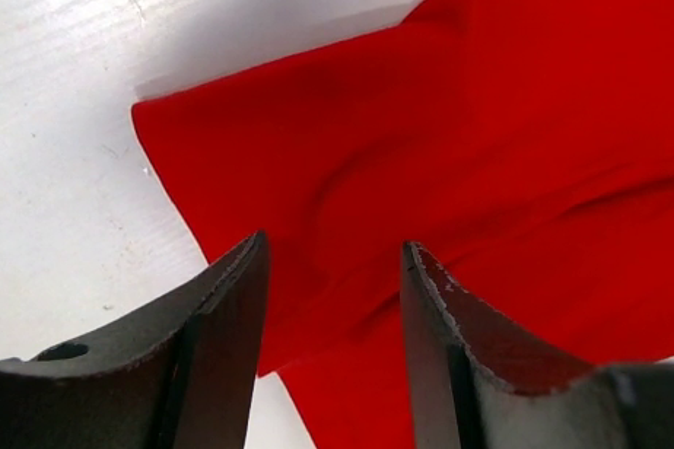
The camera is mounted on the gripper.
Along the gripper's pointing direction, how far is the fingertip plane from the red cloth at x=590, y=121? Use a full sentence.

Ignoring sideways offset, the red cloth is ahead of the fingertips along the gripper's axis by 9.6 cm.

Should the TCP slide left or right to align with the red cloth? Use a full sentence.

For alignment with the red cloth, the direction of travel is right.

